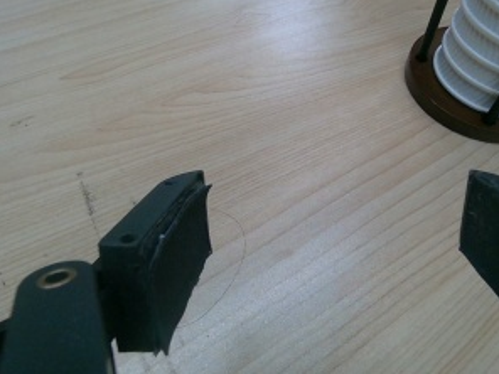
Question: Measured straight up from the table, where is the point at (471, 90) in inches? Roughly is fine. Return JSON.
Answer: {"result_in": 1}

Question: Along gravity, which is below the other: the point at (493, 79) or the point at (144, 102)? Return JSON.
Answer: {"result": "point at (144, 102)"}

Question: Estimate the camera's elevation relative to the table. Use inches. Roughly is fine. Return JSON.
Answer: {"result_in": 7}

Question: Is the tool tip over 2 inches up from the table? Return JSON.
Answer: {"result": true}

